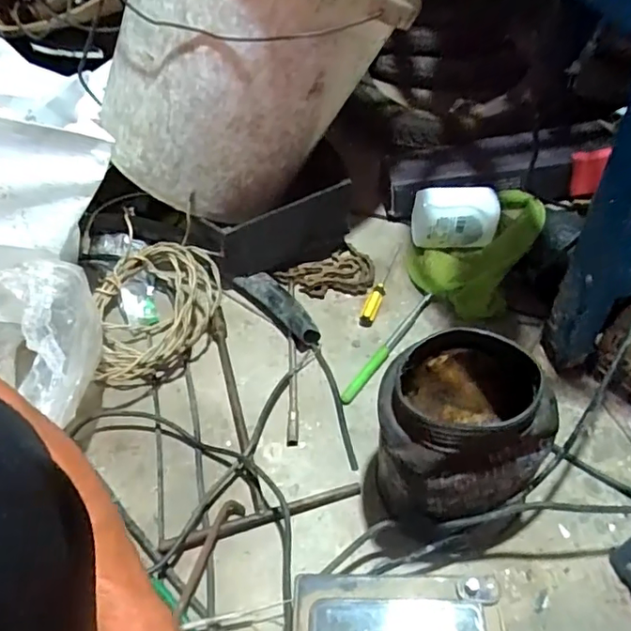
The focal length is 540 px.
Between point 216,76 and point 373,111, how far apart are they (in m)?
0.469

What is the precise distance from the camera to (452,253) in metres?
0.775

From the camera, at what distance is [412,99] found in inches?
46.86

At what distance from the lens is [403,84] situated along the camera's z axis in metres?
1.260

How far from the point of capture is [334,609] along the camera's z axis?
38.6 centimetres

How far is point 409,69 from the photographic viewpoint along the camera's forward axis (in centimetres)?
120.9

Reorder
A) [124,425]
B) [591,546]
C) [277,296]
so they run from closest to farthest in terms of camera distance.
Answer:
[591,546]
[124,425]
[277,296]

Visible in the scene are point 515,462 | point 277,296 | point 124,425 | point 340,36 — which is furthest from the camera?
point 277,296

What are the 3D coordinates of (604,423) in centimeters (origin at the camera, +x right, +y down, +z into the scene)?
(31.0, 11.6, 57.6)

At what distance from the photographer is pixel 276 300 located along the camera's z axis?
69.5 centimetres

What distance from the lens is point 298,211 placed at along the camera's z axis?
2.391 ft

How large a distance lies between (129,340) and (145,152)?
0.787ft

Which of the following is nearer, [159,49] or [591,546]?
[591,546]

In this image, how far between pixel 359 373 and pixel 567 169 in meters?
0.462

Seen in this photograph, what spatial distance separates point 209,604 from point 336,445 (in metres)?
0.196

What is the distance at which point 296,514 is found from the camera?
532 mm

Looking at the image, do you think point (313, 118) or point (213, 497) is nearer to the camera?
point (213, 497)

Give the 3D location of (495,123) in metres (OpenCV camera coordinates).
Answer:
(0.298, -0.318, 0.888)

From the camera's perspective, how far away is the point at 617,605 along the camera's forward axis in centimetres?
46.0

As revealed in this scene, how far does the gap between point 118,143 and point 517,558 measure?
2.058 feet

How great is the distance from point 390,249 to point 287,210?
0.171 m

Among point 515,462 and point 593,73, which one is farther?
point 593,73

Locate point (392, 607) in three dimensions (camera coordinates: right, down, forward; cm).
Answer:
(5.5, 21.1, 38.6)
